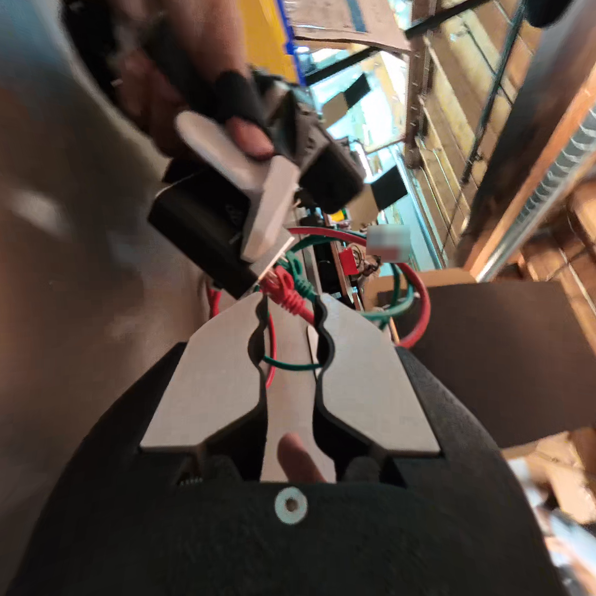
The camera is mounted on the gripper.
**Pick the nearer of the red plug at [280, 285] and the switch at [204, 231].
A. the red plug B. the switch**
B. the switch

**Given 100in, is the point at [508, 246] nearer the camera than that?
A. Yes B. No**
B. No

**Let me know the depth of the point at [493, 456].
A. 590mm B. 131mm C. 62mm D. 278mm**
C. 62mm

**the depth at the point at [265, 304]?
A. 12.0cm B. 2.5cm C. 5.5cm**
A. 12.0cm

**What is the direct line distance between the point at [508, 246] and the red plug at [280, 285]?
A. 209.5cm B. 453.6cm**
B. 453.6cm

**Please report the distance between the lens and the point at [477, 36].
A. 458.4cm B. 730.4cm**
A. 458.4cm

